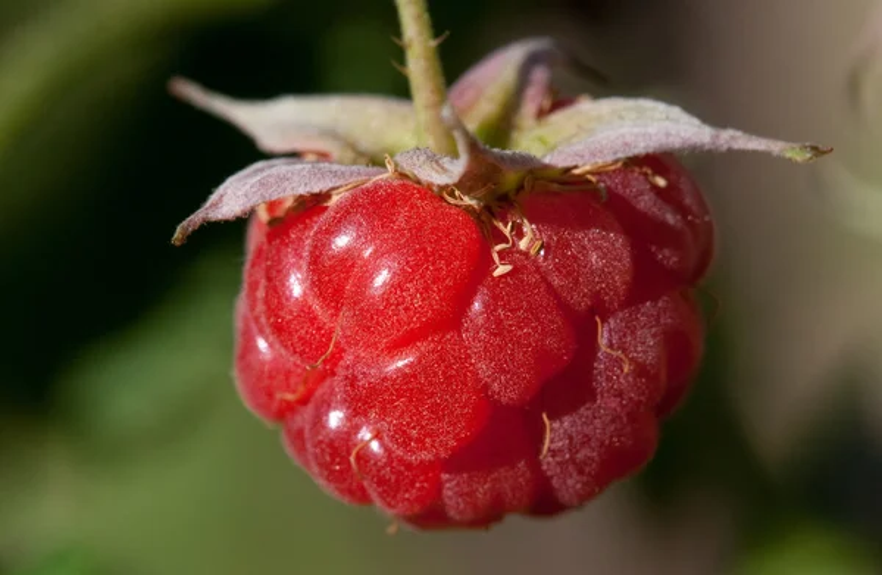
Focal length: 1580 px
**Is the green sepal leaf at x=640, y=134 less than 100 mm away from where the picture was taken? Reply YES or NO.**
YES

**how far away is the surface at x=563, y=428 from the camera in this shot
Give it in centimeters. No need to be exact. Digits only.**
5

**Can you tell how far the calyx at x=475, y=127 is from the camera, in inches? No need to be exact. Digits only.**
2

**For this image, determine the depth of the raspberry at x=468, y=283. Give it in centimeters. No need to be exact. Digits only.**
4

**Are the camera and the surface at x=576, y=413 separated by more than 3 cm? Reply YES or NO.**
YES

